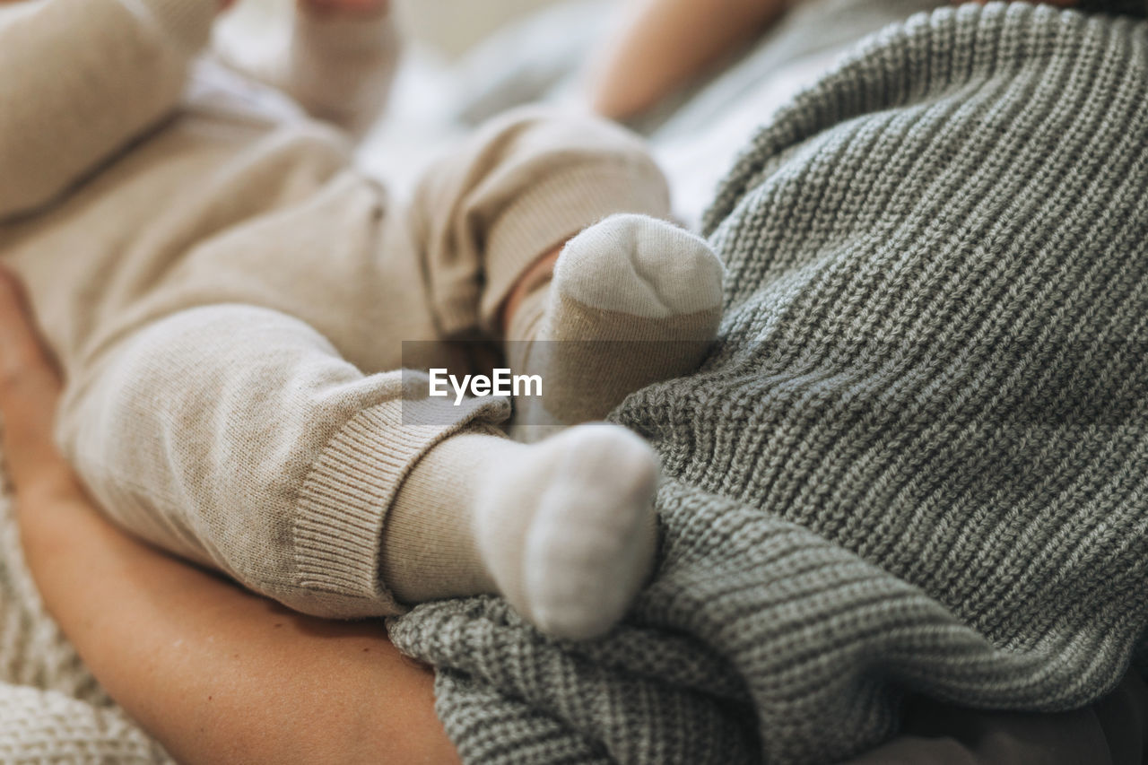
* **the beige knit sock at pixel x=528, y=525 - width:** 52 mm
